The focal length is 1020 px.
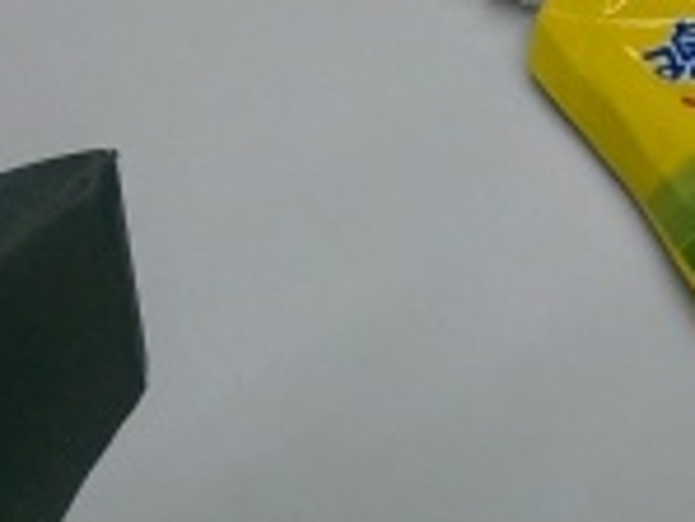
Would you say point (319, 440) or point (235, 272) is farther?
point (235, 272)

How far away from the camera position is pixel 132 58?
0.291 m

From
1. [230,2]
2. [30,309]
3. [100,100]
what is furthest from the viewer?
[230,2]

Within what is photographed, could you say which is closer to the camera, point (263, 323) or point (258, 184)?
point (263, 323)

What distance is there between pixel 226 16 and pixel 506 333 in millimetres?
136

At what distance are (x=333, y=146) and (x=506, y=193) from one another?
4.7 cm

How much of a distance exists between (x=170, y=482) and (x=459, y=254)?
8.0 cm

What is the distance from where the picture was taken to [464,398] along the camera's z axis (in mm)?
211

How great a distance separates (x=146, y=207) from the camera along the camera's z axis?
25.5 cm

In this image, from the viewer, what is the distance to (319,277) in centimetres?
23.6

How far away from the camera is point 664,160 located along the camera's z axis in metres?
0.230

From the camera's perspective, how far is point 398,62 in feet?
0.917

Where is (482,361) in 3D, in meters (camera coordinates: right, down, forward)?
(0.029, 0.021, 0.216)

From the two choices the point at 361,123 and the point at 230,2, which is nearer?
the point at 361,123

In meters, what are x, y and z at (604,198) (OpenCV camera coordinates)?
(0.063, -0.015, 0.241)

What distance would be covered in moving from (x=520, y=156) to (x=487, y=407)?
0.074 m

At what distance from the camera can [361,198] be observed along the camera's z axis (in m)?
0.249

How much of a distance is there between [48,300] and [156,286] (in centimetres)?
15.9

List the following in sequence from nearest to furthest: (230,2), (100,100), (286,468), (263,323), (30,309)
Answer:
(30,309), (286,468), (263,323), (100,100), (230,2)

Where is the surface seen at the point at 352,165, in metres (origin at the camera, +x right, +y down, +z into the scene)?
(0.002, -0.024, 0.256)

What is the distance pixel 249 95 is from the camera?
27.7cm

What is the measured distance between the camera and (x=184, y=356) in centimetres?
22.5

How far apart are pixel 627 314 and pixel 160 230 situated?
111mm
